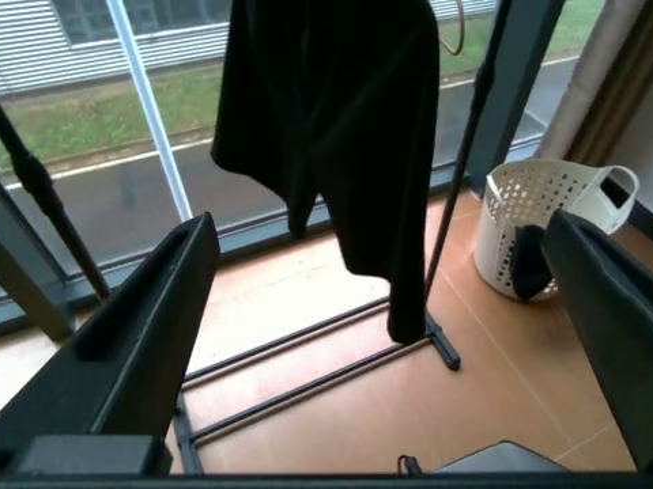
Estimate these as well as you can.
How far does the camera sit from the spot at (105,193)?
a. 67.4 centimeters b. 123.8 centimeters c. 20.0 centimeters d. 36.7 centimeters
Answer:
b
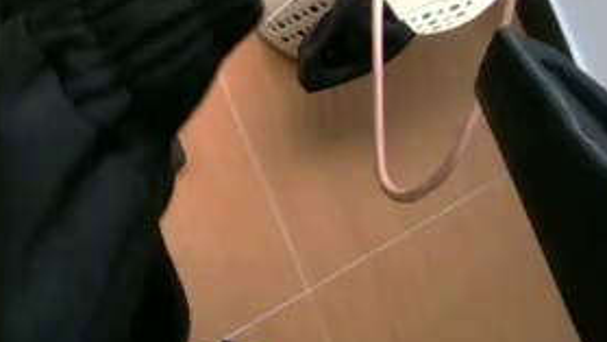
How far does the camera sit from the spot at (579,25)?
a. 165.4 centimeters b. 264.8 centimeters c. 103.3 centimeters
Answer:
a
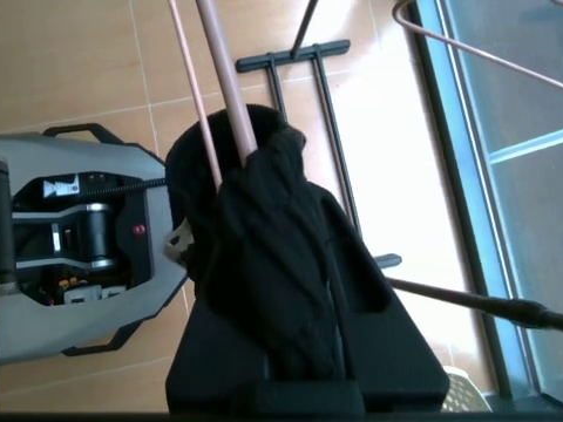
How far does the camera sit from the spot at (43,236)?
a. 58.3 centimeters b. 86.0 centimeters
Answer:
b
